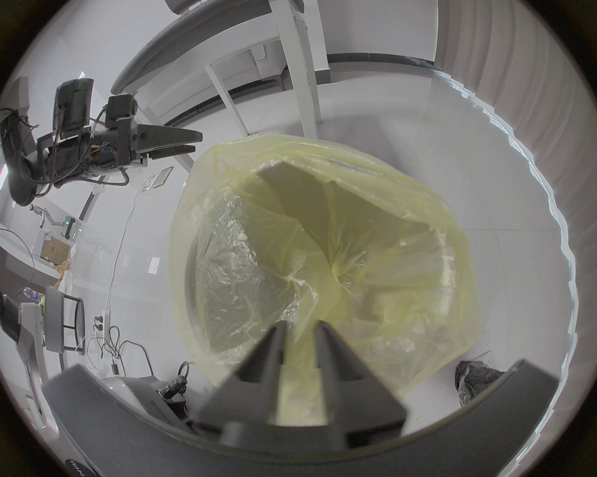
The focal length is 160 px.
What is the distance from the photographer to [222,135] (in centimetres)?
72.1

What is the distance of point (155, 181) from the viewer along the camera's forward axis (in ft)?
2.38

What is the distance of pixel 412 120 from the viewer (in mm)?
485

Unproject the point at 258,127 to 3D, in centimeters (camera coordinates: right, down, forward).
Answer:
(-18.5, -52.8, 66.0)

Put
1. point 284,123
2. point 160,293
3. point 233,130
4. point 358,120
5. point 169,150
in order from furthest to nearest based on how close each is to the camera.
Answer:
1. point 233,130
2. point 284,123
3. point 358,120
4. point 160,293
5. point 169,150

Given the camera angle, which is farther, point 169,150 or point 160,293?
point 160,293

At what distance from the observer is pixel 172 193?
0.62 meters

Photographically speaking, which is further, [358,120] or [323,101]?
[323,101]

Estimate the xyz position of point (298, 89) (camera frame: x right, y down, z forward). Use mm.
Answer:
(2, -239, 201)

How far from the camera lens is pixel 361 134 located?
1.611ft

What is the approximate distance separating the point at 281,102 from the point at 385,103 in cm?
55.8

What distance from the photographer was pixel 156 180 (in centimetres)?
72.1

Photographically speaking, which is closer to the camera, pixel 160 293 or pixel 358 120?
pixel 160 293

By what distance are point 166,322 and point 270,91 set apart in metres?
1.40

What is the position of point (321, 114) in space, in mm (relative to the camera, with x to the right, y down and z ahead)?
(104, -551, 599)

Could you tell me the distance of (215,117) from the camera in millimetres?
894

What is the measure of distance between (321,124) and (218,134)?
1.893 ft

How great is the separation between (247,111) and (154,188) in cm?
71.1

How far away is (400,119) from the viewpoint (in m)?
0.49

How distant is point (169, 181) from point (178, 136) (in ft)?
2.61

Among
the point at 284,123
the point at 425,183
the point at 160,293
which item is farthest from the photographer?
the point at 284,123

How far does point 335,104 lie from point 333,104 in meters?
0.01

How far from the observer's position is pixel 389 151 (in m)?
0.44
